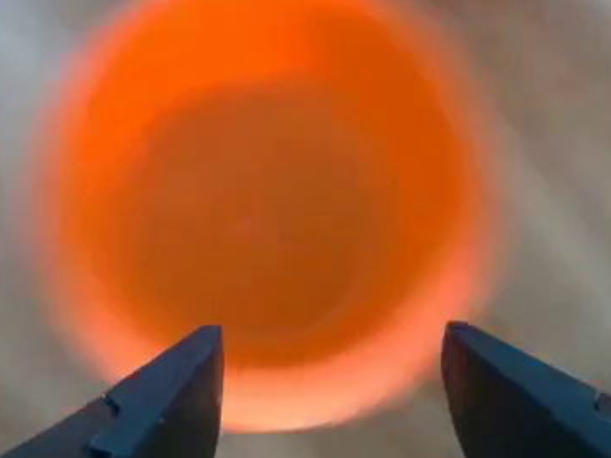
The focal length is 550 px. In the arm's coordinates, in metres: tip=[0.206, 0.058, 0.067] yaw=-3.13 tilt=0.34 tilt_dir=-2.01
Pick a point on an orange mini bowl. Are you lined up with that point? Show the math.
Orange mini bowl: pixel (262, 183)
Where the gripper would land: (283, 295)
Gap right in the image ~ -0.007 m
Gap up in the image ~ 0.038 m
Image right, in the arm's axes = (cos(yaw), sin(yaw)) = (cos(-3.13), sin(-3.13)) = (-1.000, -0.012)
Image up, in the arm's axes = (-sin(yaw), cos(yaw)) = (0.012, -1.000)
Move = gap right * image right + gap up * image up = -0.007 * (-1.000, -0.012) + 0.038 * (0.012, -1.000) = (0.007, -0.038) m
Target = tip + move = (0.206, 0.058) + (0.007, -0.038) = (0.213, 0.020) m
Length of the move = sqrt(0.007**2 + (-0.038)**2) = 0.039 m
Lined up (within 0.02 m)? 0.039 >= 0.02, so no
